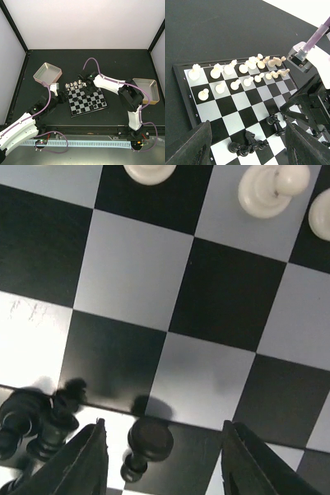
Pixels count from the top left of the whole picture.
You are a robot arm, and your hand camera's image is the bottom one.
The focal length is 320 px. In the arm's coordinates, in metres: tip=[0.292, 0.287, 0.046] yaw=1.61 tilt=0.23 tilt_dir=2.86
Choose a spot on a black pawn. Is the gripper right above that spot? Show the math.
Black pawn: at (146, 443)
Where the gripper would land: (160, 409)
Gap right in the image: about -0.005 m
Gap up in the image: about -0.008 m
Image right, in the arm's axes = (cos(yaw), sin(yaw)) = (cos(1.61), sin(1.61)) = (-0.039, 0.999)
Image up, in the arm's axes = (-sin(yaw), cos(yaw)) = (-0.999, -0.039)
Move = gap right * image right + gap up * image up = -0.005 * (-0.039, 0.999) + (-0.008) * (-0.999, -0.039) = (0.008, -0.005) m
Target = tip + move = (0.292, 0.287) + (0.008, -0.005) = (0.300, 0.282) m
Distance to move = sqrt(0.008^2 + (-0.005)^2) = 0.009 m
Lined up (within 0.02 m)? 0.009 < 0.02, so yes
